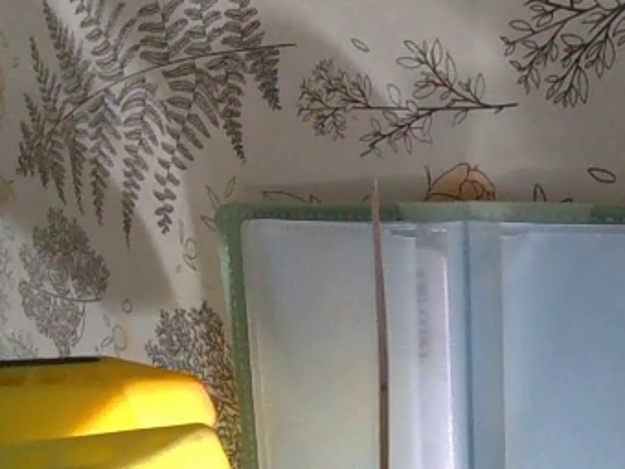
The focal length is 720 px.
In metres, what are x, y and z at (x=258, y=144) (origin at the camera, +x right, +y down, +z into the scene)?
(-0.014, -0.023, 0.191)

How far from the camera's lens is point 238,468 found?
0.21 meters

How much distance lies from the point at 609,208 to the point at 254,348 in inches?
4.31

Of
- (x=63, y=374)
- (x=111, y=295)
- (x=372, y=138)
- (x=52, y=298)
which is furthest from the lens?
(x=52, y=298)

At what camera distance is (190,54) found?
0.21 meters

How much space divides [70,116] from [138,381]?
0.11 metres

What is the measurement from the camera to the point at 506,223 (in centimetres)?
13.7

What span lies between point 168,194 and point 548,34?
0.13 meters

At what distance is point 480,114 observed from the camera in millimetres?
142

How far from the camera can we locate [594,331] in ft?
0.41

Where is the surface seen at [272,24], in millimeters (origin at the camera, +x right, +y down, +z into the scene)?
(-9, -52, 182)

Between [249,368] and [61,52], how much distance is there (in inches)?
5.27

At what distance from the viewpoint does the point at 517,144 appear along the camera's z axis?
13.7cm

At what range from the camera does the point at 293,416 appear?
190 mm

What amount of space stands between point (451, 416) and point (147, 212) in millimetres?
128

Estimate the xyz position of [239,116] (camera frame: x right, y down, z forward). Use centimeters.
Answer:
(-1.9, -3.1, 19.5)

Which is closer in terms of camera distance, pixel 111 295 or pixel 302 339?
pixel 302 339

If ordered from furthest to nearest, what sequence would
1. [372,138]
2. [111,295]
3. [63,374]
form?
1. [111,295]
2. [63,374]
3. [372,138]

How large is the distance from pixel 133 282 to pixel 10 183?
94 mm

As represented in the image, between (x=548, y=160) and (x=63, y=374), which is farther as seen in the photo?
(x=63, y=374)

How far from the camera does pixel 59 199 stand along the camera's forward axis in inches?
10.77

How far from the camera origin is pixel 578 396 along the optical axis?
0.13 metres

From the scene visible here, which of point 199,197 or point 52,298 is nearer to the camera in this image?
point 199,197
